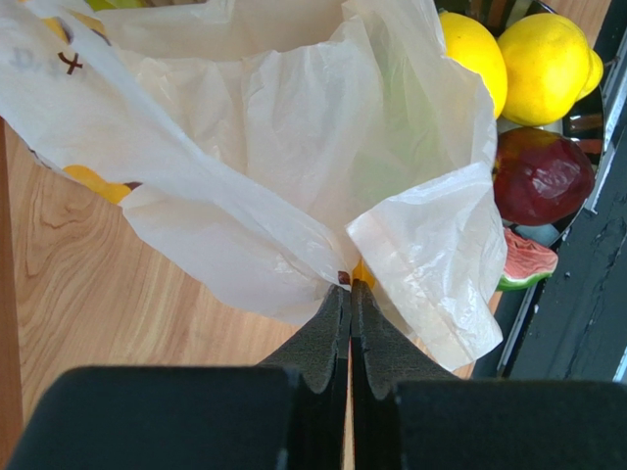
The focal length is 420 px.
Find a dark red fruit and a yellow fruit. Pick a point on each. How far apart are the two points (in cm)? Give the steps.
Dark red fruit: at (543, 181), depth ≈ 29.0 cm
Yellow fruit: at (543, 44), depth ≈ 28.1 cm
Difference across the image ≈ 9.1 cm
Depth difference = 29.0 - 28.1 = 0.9 cm
Straight-line distance = √(difference across the image² + depth difference²) = √(9.1² + 0.9²) = 9.1 cm
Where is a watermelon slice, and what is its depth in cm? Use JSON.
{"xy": [531, 259], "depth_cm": 33.0}
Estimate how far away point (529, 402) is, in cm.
3.2
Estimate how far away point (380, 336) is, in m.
0.097
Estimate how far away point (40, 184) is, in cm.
29.5
